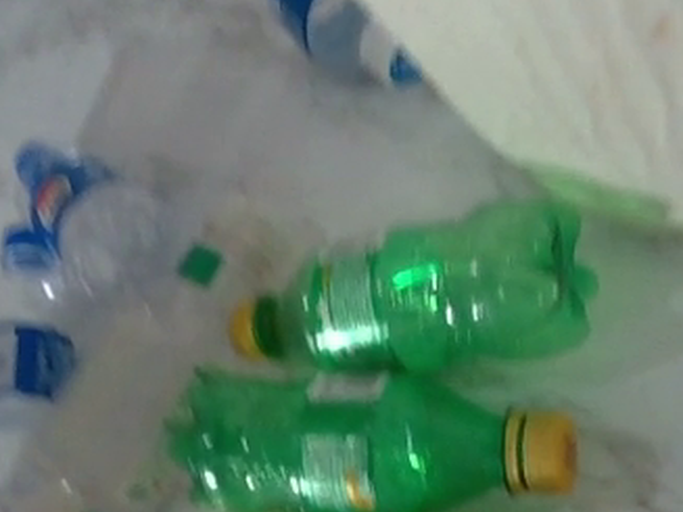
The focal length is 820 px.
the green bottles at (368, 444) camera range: 11.6 in.
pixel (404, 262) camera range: 12.4 in.
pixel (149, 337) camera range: 14.9 in.
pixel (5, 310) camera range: 20.1 in.
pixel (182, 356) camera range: 14.5 in.
